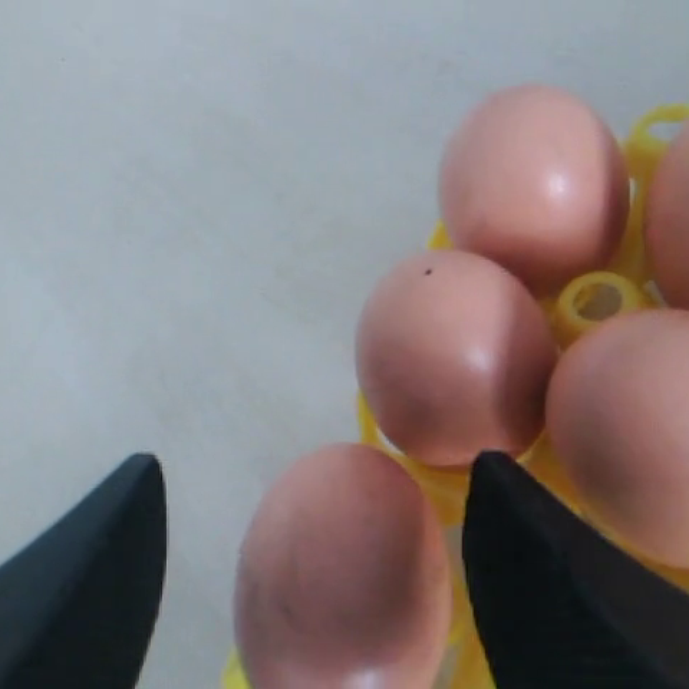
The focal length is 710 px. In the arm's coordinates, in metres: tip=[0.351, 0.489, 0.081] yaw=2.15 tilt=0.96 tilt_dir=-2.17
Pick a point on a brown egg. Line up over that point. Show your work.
Brown egg: pixel (665, 398)
Where the gripper would land: (345, 519)
Offset right in the picture ≈ 0.056 m
Offset up in the picture ≈ 0.016 m
Picture right, in the arm's axes = (cos(yaw), sin(yaw)) = (cos(2.15), sin(2.15)) = (-0.547, 0.837)
Picture up, in the arm's axes = (-sin(yaw), cos(yaw)) = (-0.837, -0.547)
Move = offset right · picture right + offset up · picture up = 0.056 · (-0.547, 0.837) + 0.016 · (-0.837, -0.547) = (-0.044, 0.038) m
Goal = tip + move = (0.351, 0.489) + (-0.044, 0.038) = (0.307, 0.527) m
Length of the move = √((-0.044)² + 0.038²) = 0.058 m
Lined up before the move (within 0.02 m)? 0.058 ≥ 0.02, so no
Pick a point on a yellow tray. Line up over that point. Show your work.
Yellow tray: pixel (616, 283)
Where the gripper would land: (345, 519)
Offset right in the picture ≈ 0.052 m
Offset up in the picture ≈ 0.051 m
Picture right, in the arm's axes = (cos(yaw), sin(yaw)) = (cos(2.15), sin(2.15)) = (-0.547, 0.837)
Picture up, in the arm's axes = (-sin(yaw), cos(yaw)) = (-0.837, -0.547)
Move = offset right · picture right + offset up · picture up = 0.052 · (-0.547, 0.837) + 0.051 · (-0.837, -0.547) = (-0.071, 0.016) m
Goal = tip + move = (0.351, 0.489) + (-0.071, 0.016) = (0.280, 0.505) m
Length of the move = √((-0.071)² + 0.016²) = 0.073 m
Lined up before the move (within 0.02 m)? 0.073 ≥ 0.02, so no
